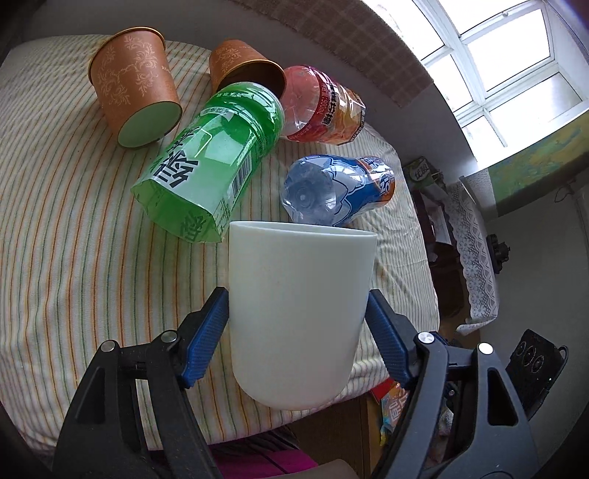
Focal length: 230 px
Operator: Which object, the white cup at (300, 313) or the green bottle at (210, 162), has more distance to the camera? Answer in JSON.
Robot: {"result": "green bottle"}
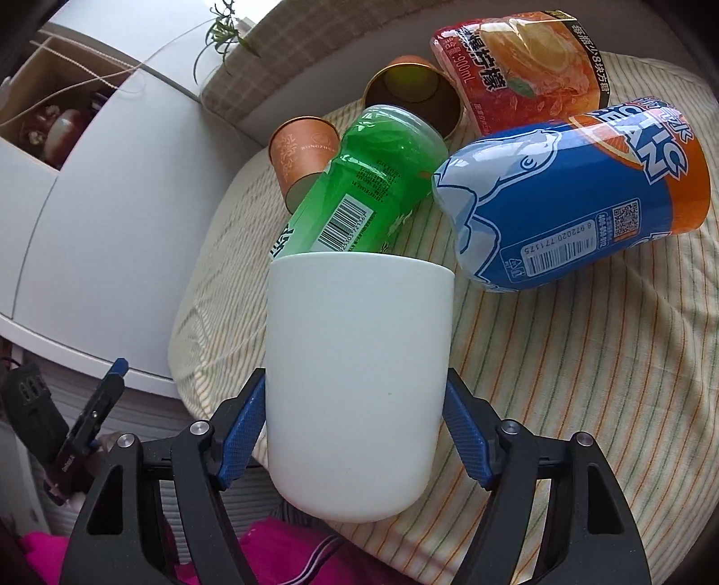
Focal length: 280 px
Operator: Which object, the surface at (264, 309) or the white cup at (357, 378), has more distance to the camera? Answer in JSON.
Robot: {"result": "surface at (264, 309)"}
